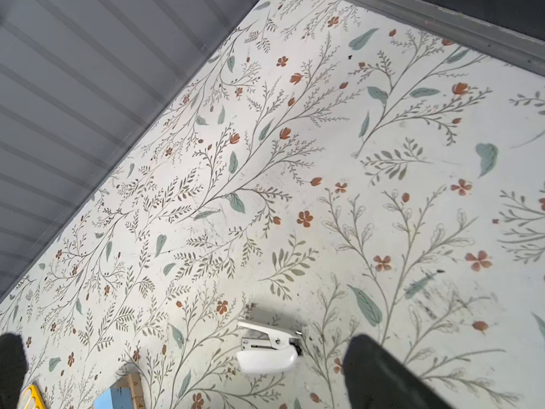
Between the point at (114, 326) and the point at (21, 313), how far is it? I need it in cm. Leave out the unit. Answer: 29.2
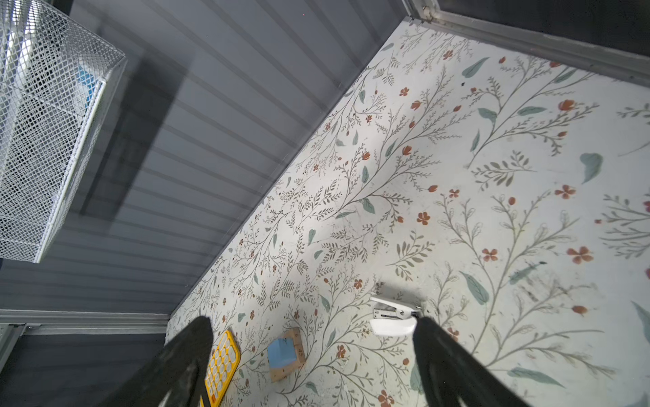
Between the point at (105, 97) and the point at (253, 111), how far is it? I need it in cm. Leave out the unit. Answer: 24.7
